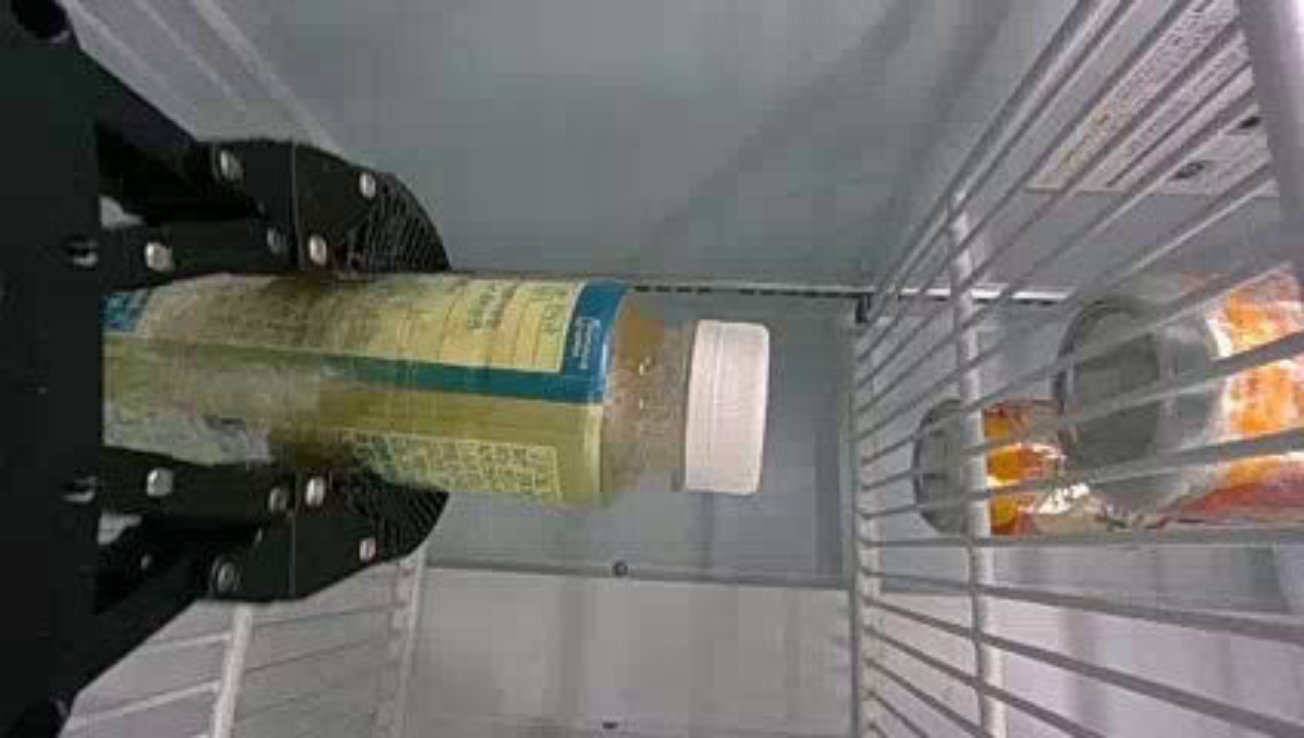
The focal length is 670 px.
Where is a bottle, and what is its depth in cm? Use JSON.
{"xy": [515, 388], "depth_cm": 13.2}
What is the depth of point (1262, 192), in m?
0.31
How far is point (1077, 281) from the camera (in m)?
0.41
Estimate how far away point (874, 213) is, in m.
0.34
